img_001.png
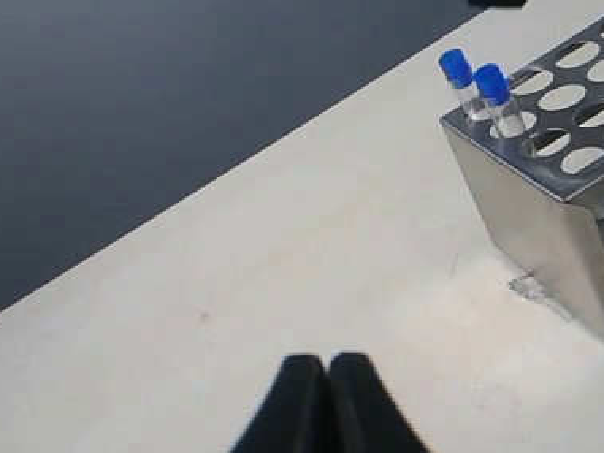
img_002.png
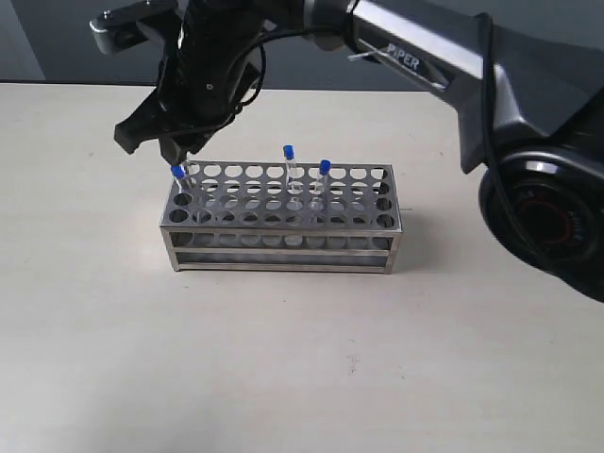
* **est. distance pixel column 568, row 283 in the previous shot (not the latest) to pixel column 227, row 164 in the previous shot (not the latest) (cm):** 77.5
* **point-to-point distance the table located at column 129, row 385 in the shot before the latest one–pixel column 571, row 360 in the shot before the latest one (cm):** 29.2
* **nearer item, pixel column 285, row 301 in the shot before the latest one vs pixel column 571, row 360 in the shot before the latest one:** pixel column 571, row 360 in the shot before the latest one
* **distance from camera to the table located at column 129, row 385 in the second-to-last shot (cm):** 52.3
